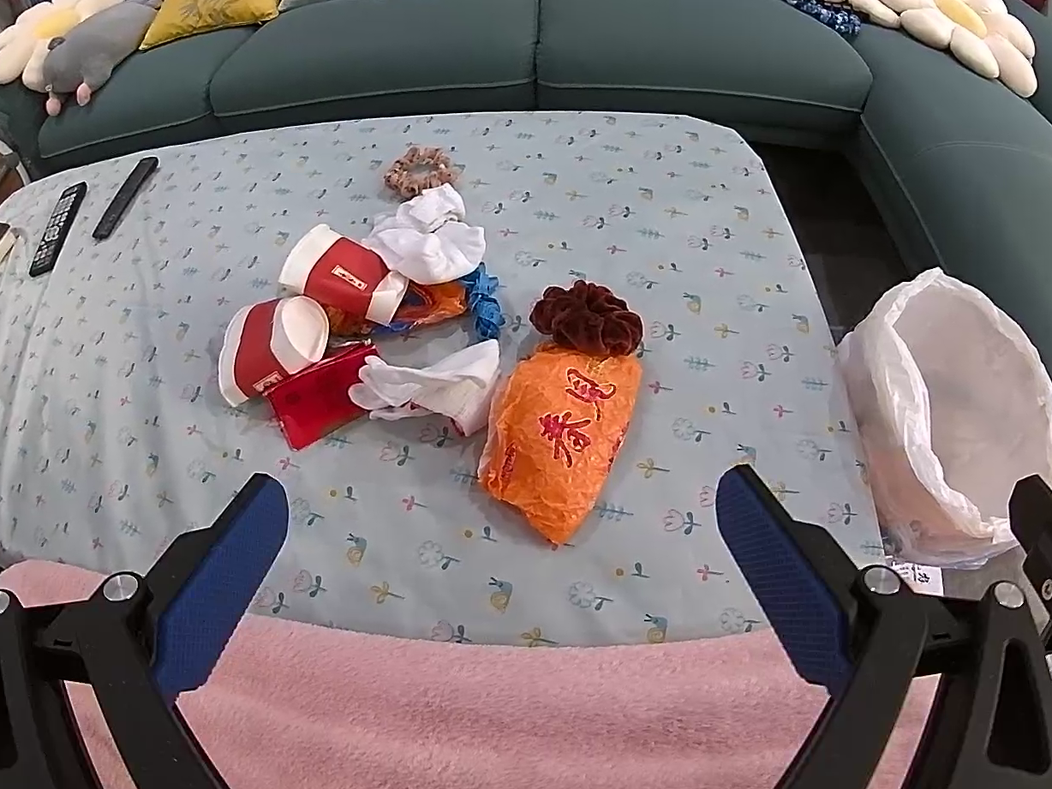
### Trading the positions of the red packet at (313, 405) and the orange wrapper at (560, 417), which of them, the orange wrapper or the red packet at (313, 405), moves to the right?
the red packet

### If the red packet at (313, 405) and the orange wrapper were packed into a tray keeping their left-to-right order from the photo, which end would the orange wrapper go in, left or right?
right

